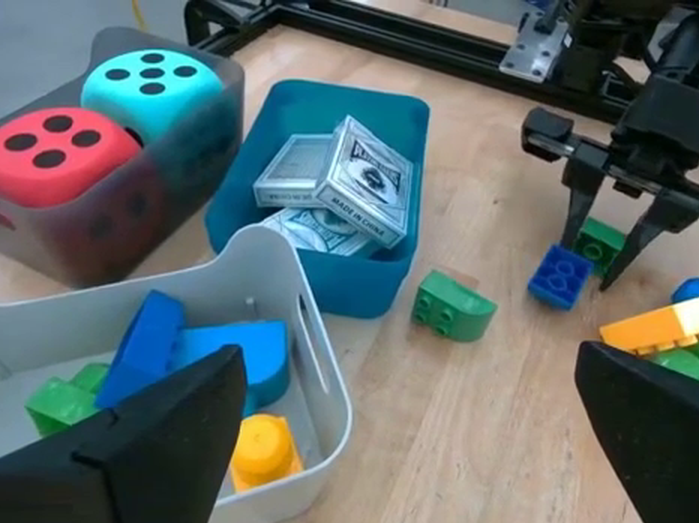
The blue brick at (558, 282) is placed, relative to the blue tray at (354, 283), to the right in this shot.
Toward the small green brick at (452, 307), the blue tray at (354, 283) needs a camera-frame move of 61 mm right, 15 mm down and 9 mm forward.
